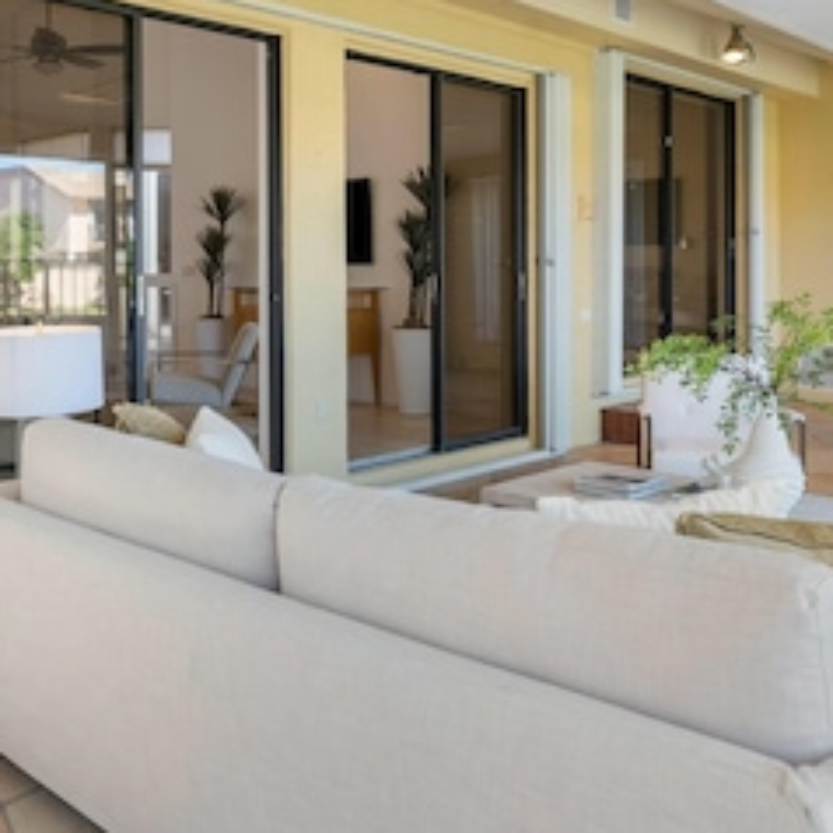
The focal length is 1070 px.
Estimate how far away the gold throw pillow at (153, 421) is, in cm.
317.6
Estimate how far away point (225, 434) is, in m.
3.179
